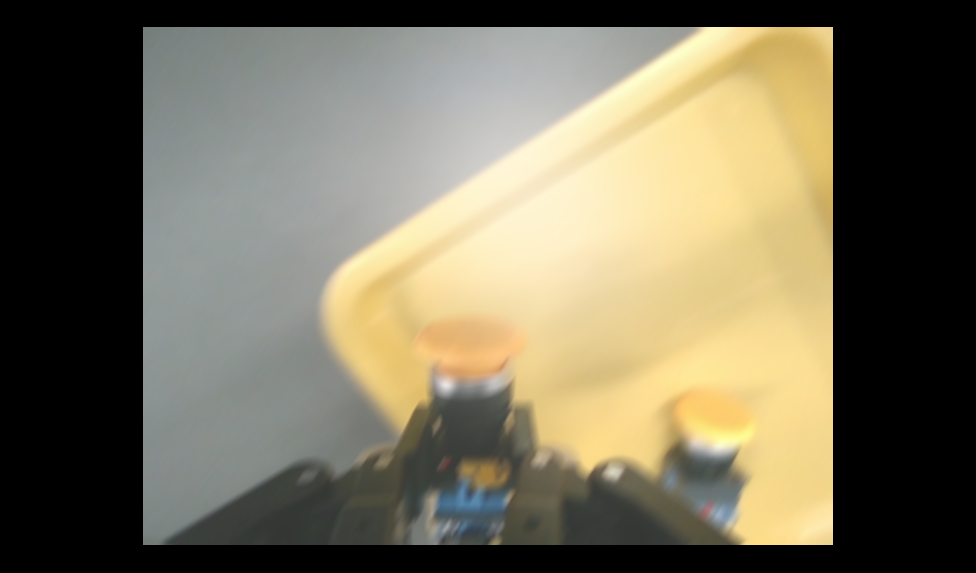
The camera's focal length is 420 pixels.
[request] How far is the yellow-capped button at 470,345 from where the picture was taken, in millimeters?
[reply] 136 millimetres
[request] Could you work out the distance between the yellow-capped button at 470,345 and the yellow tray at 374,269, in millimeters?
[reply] 87 millimetres
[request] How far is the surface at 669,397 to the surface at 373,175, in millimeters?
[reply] 210 millimetres
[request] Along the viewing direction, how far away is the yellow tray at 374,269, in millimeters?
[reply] 202 millimetres
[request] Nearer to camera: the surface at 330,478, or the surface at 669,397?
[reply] The surface at 330,478
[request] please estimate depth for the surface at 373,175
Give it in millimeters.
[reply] 218 millimetres
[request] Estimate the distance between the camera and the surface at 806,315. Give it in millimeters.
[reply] 228 millimetres
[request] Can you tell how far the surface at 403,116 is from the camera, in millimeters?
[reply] 209 millimetres
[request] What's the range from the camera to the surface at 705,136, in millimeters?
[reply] 204 millimetres
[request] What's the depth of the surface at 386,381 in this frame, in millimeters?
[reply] 217 millimetres
